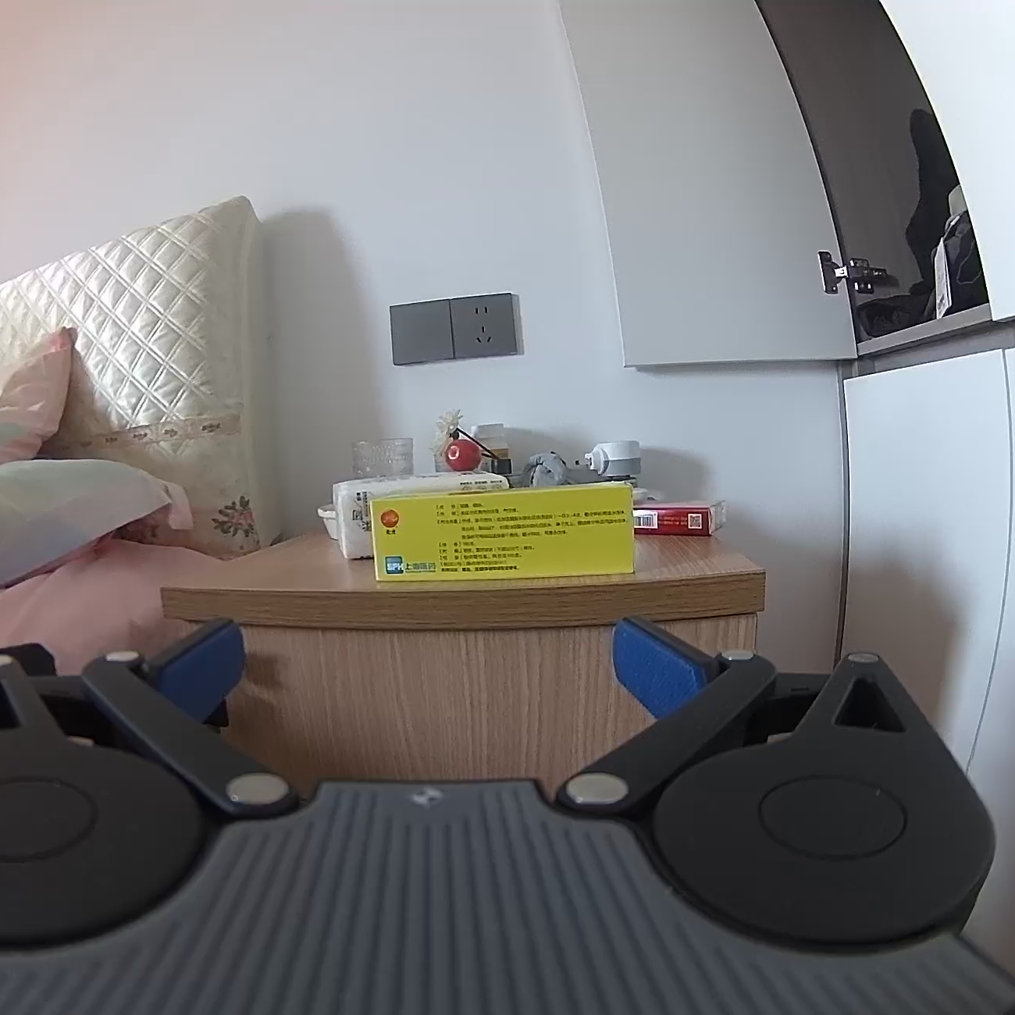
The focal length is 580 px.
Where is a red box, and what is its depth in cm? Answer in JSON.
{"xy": [682, 518], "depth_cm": 43.2}
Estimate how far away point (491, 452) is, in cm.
73.3
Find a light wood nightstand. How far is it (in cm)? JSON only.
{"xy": [498, 602], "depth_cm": 33.3}
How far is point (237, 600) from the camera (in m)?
0.372
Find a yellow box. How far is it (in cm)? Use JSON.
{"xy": [502, 532], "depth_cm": 34.9}
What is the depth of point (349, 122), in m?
0.795
